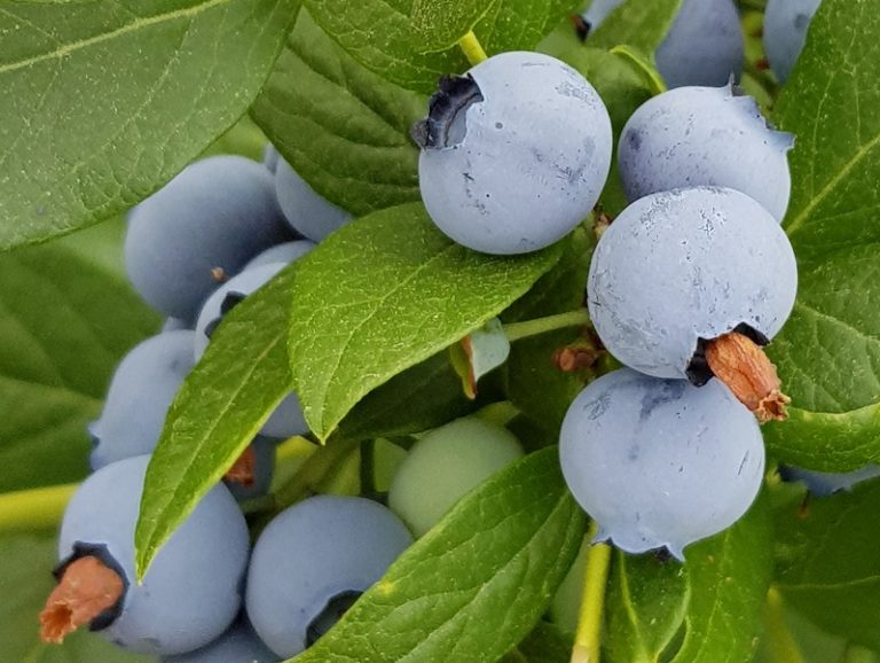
From the green leaf at (217, 412) to the dried brown calyx at (747, 374) it is five centimetres.
Measured from the camera, the dried brown calyx at (747, 374) is thirteen centimetres away.
In camera coordinates, the green leaf at (217, 412) has a depth of sixteen centimetres.
